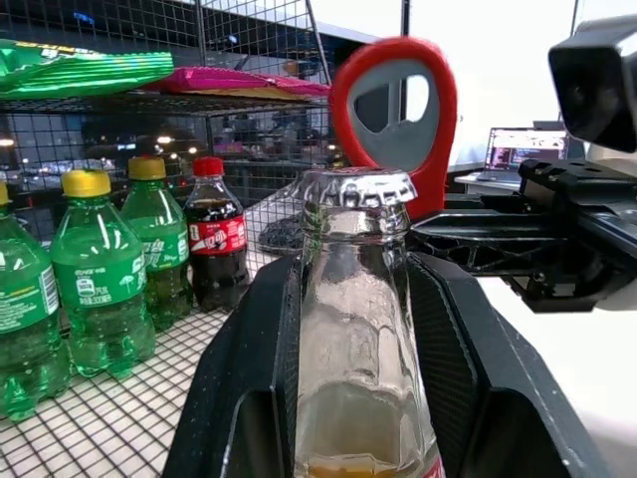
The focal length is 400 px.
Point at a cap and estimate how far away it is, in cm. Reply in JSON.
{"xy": [81, 183], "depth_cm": 26.8}
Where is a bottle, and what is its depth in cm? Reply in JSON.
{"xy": [96, 248], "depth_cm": 27.9}
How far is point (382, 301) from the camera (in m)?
0.089
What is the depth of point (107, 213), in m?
0.289
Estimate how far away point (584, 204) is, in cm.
13.7
